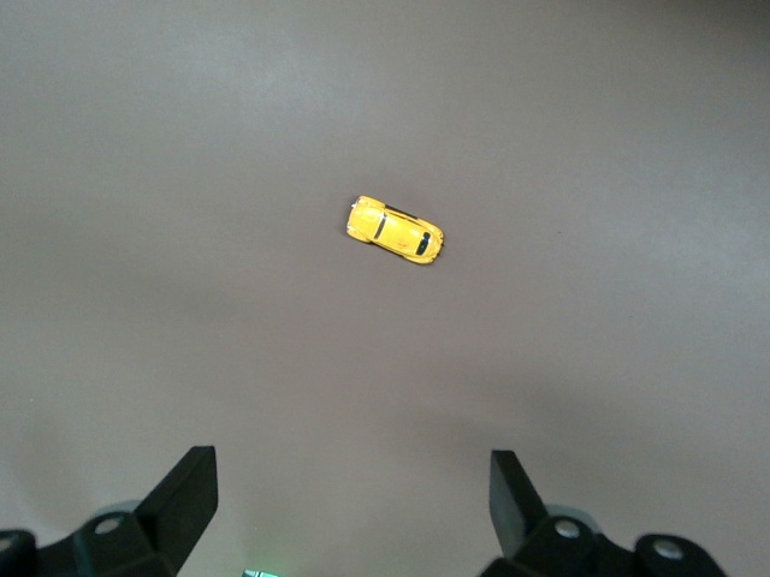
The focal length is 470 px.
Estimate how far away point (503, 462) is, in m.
0.14
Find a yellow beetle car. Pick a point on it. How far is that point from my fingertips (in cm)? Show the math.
Where the fingertips would meet: at (357, 459), depth ≈ 16.4 cm
Yellow beetle car: at (378, 222), depth ≈ 49.8 cm
Ahead = object depth - fingertip depth = 49.8 - 16.4 = 33.4 cm
Right of the fingertips ≈ 0.1 cm
Down from the fingertips ≈ -13.2 cm
Total distance = √(ahead² + right² + down²) = √(33.4² + 0.1² + (-13.2)²) = 35.9 cm
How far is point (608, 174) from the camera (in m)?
0.50
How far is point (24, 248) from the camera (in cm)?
55.4
